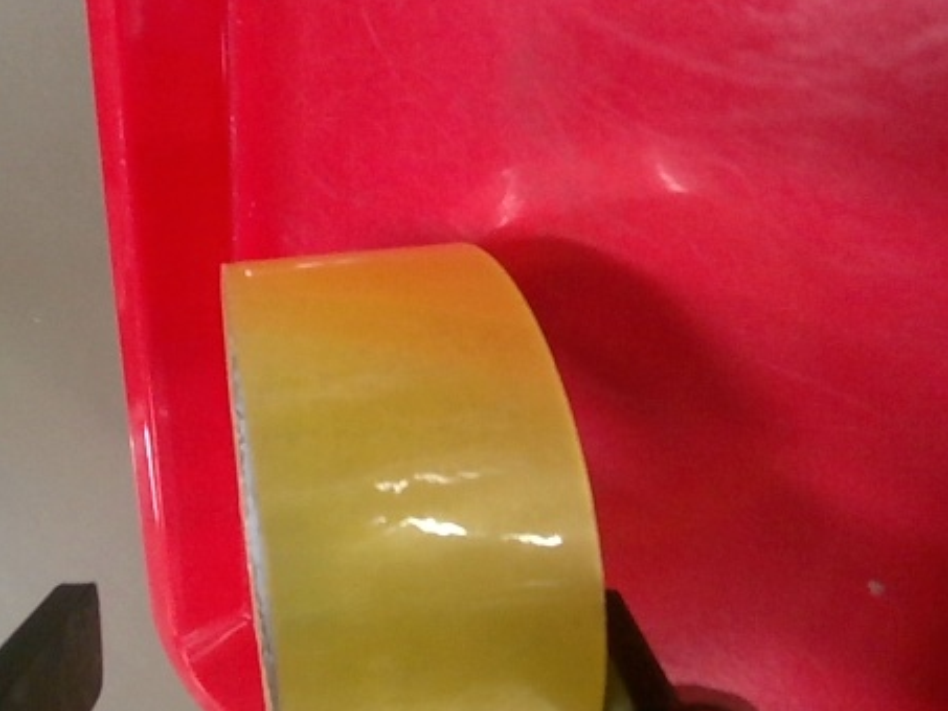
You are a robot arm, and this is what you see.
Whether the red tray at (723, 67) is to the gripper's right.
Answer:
Yes
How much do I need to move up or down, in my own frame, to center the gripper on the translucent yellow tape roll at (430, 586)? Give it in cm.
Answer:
Up 2.7 centimeters
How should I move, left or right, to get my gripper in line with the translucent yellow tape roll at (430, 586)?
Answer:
Right
